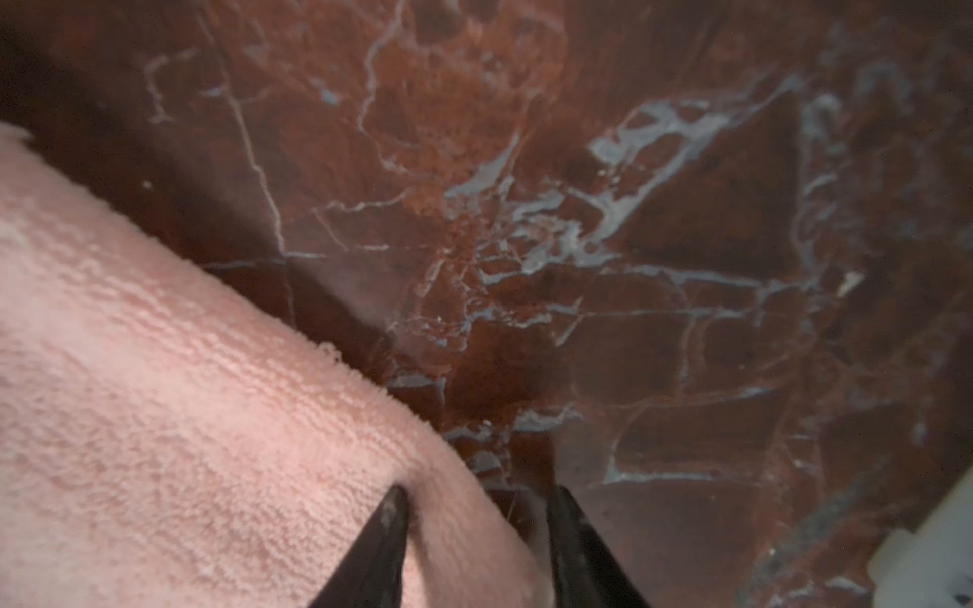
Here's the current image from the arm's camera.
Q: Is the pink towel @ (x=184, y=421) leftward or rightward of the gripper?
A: Left.
